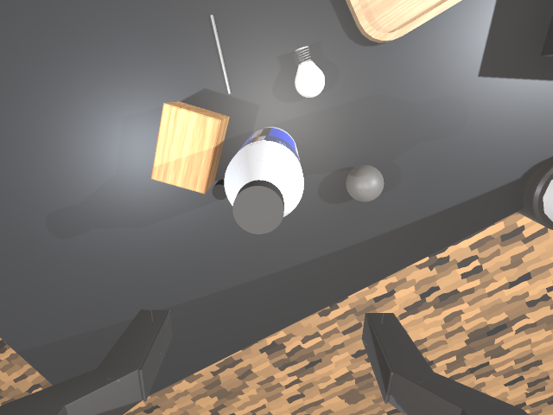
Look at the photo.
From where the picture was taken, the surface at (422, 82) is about 33.6 cm away.
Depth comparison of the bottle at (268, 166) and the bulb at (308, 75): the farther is the bulb.
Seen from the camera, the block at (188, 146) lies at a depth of 31.2 cm.
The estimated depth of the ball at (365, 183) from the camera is 33.3 cm.
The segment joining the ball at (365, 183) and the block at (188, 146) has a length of 18.1 cm.
